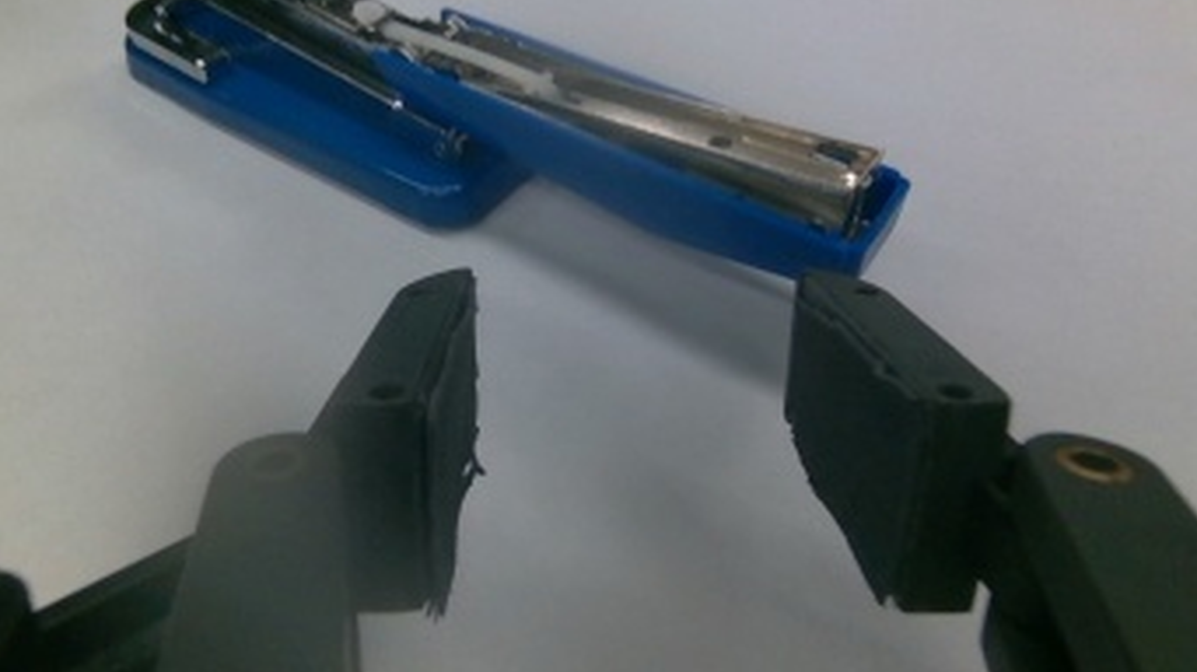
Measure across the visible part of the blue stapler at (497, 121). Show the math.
Real size ≈ 4.4 cm
Edges: (458, 226), (528, 39)
Size in pixels = sqrt((528 - 458)^2 + (226 - 39)^2) = 200 px
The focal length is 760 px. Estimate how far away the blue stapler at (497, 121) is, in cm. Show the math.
Distance from the camera = focal length * real size / size in pixels = 760 * 4.4 / 200 = 16.7 cm
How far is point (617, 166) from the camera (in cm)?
14.3
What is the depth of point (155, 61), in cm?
21.1
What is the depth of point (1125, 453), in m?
0.065
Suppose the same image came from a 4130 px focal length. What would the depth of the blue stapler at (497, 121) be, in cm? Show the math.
Distance from the camera = focal length * real size / size in pixels = 4130 * 4.4 / 200 = 90.9 cm
